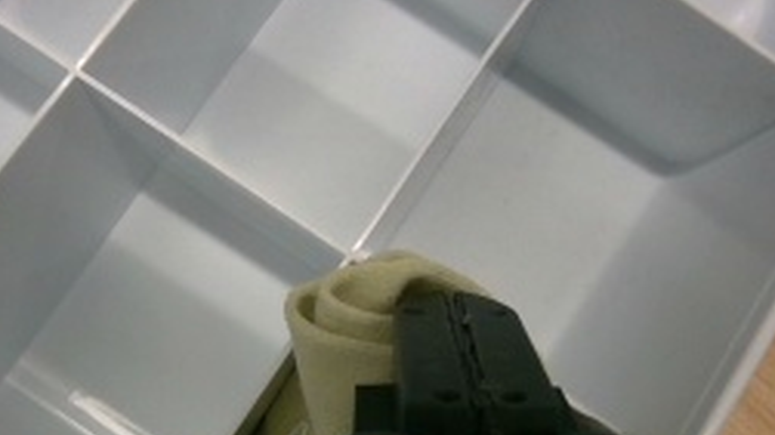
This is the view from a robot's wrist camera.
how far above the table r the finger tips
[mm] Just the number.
66
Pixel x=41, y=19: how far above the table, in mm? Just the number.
0
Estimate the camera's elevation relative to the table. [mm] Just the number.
178
